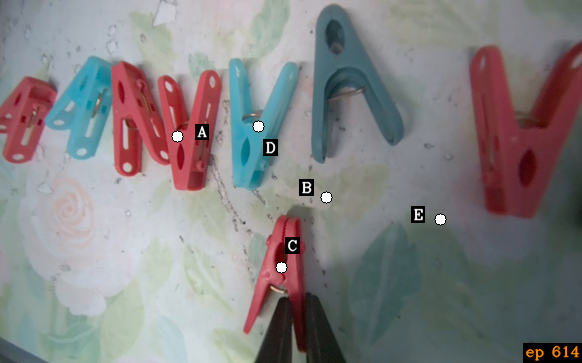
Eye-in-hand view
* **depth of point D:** 3.5 inches.
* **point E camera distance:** 3.3 inches.
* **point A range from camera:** 4.0 inches.
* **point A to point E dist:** 4.9 inches.
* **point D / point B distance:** 1.7 inches.
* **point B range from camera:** 3.8 inches.
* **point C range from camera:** 3.6 inches.
